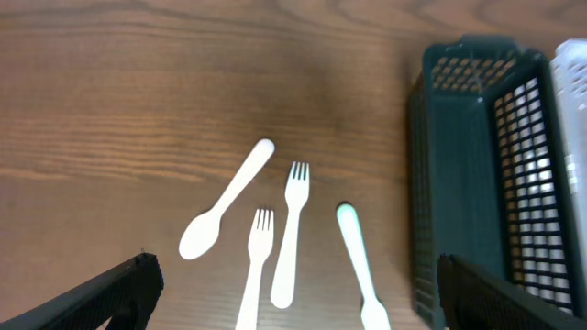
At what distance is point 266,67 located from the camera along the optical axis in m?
0.384

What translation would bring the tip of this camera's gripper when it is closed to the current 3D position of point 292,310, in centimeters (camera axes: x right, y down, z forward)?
(-0.3, 12.1, 22.2)

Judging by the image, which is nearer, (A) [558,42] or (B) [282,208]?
(B) [282,208]

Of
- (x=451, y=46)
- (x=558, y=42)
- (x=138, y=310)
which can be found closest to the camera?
(x=138, y=310)

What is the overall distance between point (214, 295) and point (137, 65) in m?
0.300

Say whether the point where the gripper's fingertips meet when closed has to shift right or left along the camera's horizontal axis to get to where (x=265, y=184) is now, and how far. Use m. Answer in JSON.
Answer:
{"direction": "left", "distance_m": 0.034}

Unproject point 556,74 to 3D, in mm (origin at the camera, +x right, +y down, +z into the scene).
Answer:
(261, -91, 295)

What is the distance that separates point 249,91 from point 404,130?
0.199 m

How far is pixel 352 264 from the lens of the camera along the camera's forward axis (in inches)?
12.96

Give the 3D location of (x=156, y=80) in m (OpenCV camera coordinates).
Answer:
(-0.177, -0.109, 0.377)

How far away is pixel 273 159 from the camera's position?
0.356 metres

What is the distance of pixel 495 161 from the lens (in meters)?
0.350

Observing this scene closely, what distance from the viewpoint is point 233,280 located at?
1.059ft

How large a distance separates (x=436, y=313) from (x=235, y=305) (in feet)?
0.650

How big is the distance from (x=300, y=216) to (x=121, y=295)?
27.0 cm

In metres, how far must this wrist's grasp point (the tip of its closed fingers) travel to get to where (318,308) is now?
0.254

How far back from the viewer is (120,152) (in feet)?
1.163

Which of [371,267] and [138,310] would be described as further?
[371,267]

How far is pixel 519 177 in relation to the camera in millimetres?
315

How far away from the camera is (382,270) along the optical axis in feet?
1.077

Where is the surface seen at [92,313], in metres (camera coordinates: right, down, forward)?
(-0.046, 0.033, 0.066)

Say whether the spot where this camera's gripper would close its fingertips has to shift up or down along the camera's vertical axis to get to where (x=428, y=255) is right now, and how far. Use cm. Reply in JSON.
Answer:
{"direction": "down", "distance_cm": 5.1}

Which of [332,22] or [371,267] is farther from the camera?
[332,22]

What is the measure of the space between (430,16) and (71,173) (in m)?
0.501

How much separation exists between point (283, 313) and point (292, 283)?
31 mm

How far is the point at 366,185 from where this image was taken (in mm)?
350

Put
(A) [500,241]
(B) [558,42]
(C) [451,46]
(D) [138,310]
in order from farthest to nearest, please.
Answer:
(B) [558,42] → (A) [500,241] → (C) [451,46] → (D) [138,310]
